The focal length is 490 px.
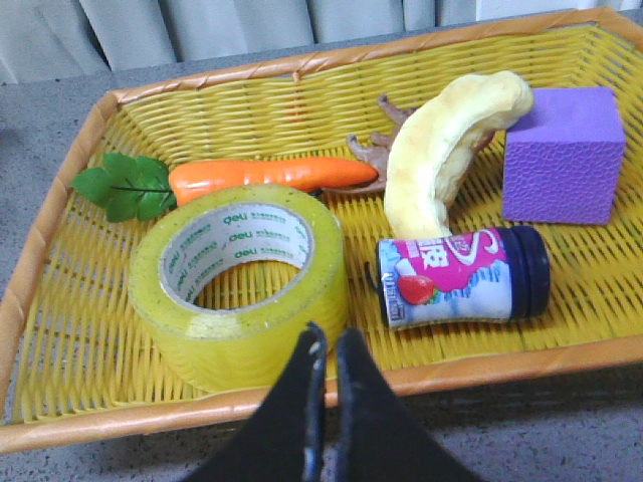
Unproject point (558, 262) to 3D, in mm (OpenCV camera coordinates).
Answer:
(136, 19, 289)

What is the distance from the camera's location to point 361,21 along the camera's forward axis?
569 millimetres

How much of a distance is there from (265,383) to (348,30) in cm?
46.0

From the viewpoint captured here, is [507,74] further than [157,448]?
Yes

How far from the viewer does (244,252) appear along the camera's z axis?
314 millimetres

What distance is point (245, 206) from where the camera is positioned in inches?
11.40

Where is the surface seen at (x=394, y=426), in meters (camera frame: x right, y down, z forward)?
(0.010, 0.030, 0.075)

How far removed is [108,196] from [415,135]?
20.2 cm

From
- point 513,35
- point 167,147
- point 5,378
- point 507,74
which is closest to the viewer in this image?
point 5,378

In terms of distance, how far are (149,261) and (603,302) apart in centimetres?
24.2

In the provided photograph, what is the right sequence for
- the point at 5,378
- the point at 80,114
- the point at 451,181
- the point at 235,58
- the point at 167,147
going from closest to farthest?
the point at 5,378, the point at 451,181, the point at 167,147, the point at 80,114, the point at 235,58

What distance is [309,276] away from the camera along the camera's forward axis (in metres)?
0.240

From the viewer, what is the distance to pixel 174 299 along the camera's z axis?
239 mm

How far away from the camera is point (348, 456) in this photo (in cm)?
6.7

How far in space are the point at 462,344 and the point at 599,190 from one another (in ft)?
0.397

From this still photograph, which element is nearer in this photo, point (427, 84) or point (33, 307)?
point (33, 307)

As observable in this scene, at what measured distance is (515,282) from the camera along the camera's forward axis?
0.232m

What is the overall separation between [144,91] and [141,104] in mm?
10

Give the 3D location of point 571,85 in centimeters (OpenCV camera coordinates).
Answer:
(18.7, -11.0, 37.8)

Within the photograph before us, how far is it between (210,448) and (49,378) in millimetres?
82

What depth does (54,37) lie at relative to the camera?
21.34 inches

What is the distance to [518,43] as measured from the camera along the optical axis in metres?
0.373

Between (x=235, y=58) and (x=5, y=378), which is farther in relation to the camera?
(x=235, y=58)
